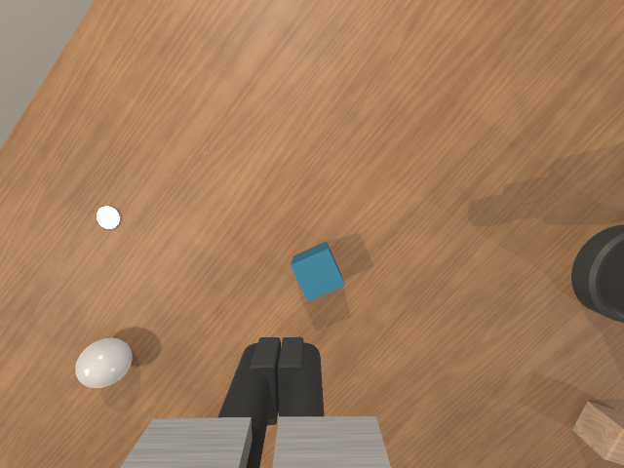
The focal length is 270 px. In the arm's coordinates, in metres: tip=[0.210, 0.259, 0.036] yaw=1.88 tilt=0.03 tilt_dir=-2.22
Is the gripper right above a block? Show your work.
Block: at (317, 271)
Where the gripper would land: (300, 265)
Error right in the image ≈ 0.014 m
Error up in the image ≈ -0.005 m
Image right, in the arm's axes = (cos(yaw), sin(yaw)) = (cos(1.88), sin(1.88)) = (-0.304, 0.953)
Image up, in the arm's axes = (-sin(yaw), cos(yaw)) = (-0.953, -0.304)
Move = error right × image right + error up × image up = 0.014 × (-0.304, 0.953) + (-0.005) × (-0.953, -0.304) = (0.001, 0.015) m
New position = tip + move = (0.210, 0.259) + (0.001, 0.015) = (0.211, 0.274) m
Length of the move = √(0.001² + 0.015²) = 0.015 m
Lined up (within 0.02 m)? 0.015 < 0.02, so yes
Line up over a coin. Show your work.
Coin: at (108, 216)
Where the gripper would land: (300, 265)
Error right in the image ≈ -0.182 m
Error up in the image ≈ 0.038 m
Image right, in the arm's axes = (cos(yaw), sin(yaw)) = (cos(1.88), sin(1.88)) = (-0.304, 0.953)
Image up, in the arm's axes = (-sin(yaw), cos(yaw)) = (-0.953, -0.304)
Move = error right × image right + error up × image up = -0.182 × (-0.304, 0.953) + 0.038 × (-0.953, -0.304) = (0.019, -0.185) m
New position = tip + move = (0.210, 0.259) + (0.019, -0.185) = (0.229, 0.074) m
Length of the move = √(0.019² + (-0.185)²) = 0.186 m
Already lined up (within 0.02 m)? 0.186 ≥ 0.02, so no
